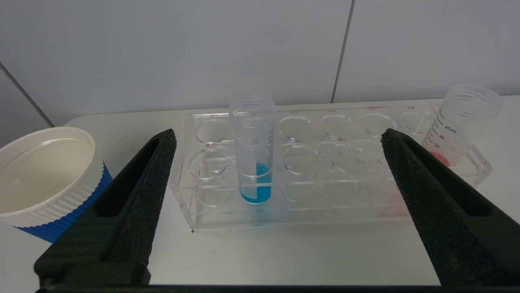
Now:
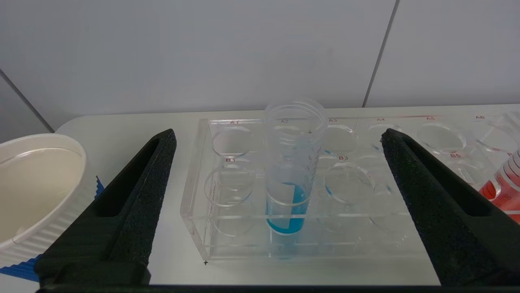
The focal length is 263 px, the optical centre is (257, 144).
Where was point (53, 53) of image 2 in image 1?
[57, 60]
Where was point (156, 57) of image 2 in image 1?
[148, 62]
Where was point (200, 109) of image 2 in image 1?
[188, 107]
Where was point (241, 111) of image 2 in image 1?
[224, 108]
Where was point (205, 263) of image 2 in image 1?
[192, 231]
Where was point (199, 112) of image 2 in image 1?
[187, 110]
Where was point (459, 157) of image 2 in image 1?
hidden
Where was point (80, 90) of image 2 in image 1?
[81, 92]
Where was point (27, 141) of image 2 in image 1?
[45, 134]
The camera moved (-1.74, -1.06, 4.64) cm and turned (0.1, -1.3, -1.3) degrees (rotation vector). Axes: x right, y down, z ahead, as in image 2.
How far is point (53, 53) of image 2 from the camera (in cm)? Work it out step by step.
Same point in image 1: (57, 60)
Lens distortion: small
With the camera's turn undone = (57, 60) rotated by (-0.1, 1.3, 1.3) degrees = (68, 58)
Parallax in x = 68 − 53 = 15 px
Pixels from centre = 68 − 257 = -189 px
Depth = (focal length × move right − pixels from centre × move ahead) ÷ parallax = (263 × (-1.74) − (-189) × 4.64) ÷ 15 = (-457.62 − (-876.96)) ÷ 15 = 419.34 ÷ 15 = 28.0 cm
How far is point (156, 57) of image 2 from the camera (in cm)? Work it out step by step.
Same point in image 1: (148, 62)
Lens distortion: small
With the camera's turn undone = (148, 62) rotated by (-0.1, 1.3, 1.3) degrees = (157, 61)
Parallax in y = 61 − 57 = 4 px, too small to triangulate
Depth ≈ 28.0 cm
